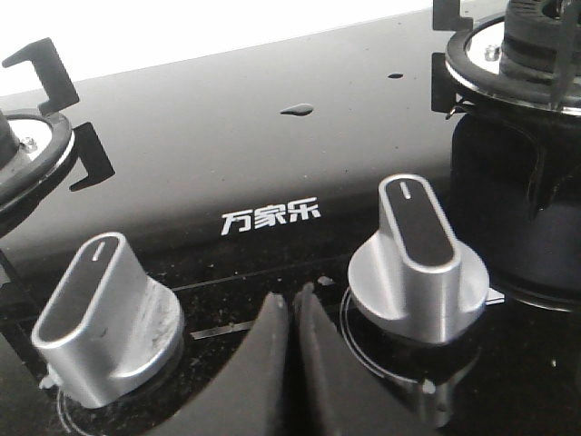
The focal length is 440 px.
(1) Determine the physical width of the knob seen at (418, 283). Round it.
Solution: 0.03 m, roughly.
